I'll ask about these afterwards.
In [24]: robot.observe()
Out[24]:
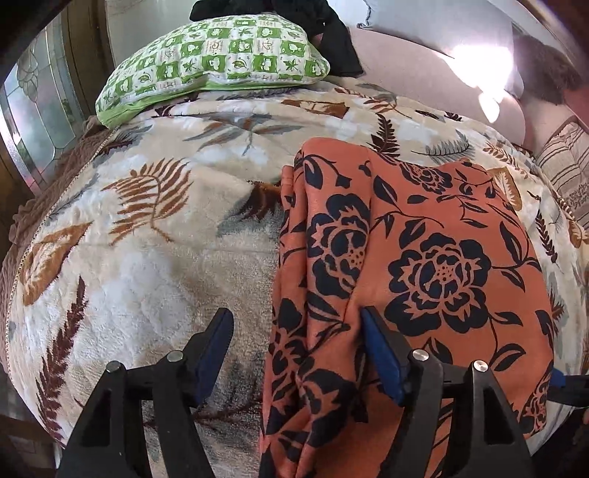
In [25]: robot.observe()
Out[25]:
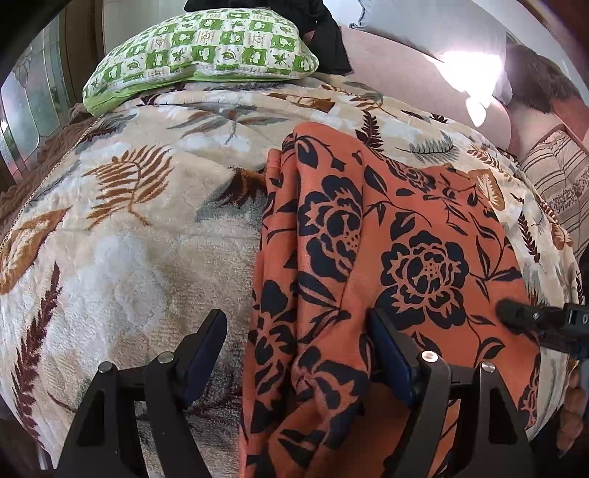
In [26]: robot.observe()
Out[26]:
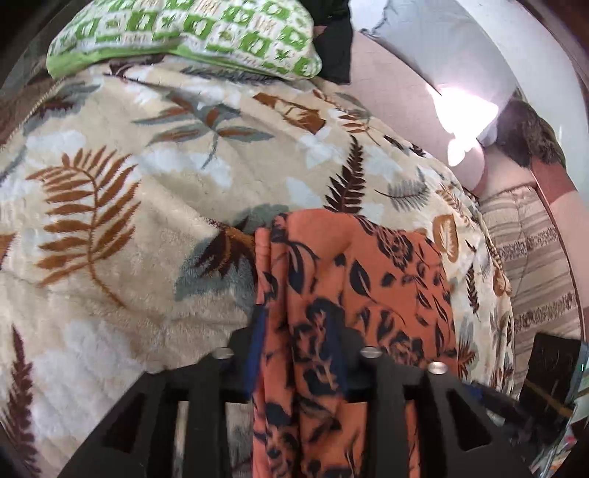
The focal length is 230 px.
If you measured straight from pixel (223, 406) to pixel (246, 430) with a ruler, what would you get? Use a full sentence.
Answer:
Measured point to point, pixel (223, 406) and pixel (246, 430) are 9.7 cm apart.
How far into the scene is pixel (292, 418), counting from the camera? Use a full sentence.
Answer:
The range from the camera to pixel (292, 418) is 10.6 cm.
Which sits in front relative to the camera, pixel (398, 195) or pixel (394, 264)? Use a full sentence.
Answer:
The nearer to the camera, of pixel (398, 195) and pixel (394, 264), is pixel (394, 264).
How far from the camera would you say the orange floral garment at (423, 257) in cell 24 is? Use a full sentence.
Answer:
The camera is separated from the orange floral garment at (423, 257) in cell 24 by 12.4 cm.
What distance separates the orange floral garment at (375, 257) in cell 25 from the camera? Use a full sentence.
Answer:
The depth of the orange floral garment at (375, 257) in cell 25 is 11.8 cm.
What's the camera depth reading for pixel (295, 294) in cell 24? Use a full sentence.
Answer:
The estimated depth of pixel (295, 294) in cell 24 from the camera is 11.3 cm.
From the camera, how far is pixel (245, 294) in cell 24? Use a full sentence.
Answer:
Pixel (245, 294) in cell 24 lies at roughly 15.1 cm from the camera.
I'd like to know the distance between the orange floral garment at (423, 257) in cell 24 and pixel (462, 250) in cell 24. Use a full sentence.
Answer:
From the orange floral garment at (423, 257) in cell 24 to pixel (462, 250) in cell 24 it is 3.7 cm.
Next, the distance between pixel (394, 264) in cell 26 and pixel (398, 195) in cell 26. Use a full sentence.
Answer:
The 3D distance between pixel (394, 264) in cell 26 and pixel (398, 195) in cell 26 comes to 21.0 cm.
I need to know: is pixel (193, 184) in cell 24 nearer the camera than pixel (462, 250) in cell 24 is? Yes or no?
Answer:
No.
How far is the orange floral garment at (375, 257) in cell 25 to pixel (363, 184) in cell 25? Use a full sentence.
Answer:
As the crow flies, the orange floral garment at (375, 257) in cell 25 to pixel (363, 184) in cell 25 is 5.7 cm.
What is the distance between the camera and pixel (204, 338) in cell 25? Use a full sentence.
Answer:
The depth of pixel (204, 338) in cell 25 is 8.4 cm.
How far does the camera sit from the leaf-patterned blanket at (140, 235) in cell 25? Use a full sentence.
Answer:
Seen from the camera, the leaf-patterned blanket at (140, 235) in cell 25 lies at a depth of 13.8 cm.
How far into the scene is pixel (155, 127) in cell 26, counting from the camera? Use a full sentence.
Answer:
Pixel (155, 127) in cell 26 has a depth from the camera of 18.4 cm.
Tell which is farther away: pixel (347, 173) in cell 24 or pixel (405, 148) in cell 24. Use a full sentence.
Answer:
Between pixel (347, 173) in cell 24 and pixel (405, 148) in cell 24, the one lying at greater depth is pixel (405, 148) in cell 24.
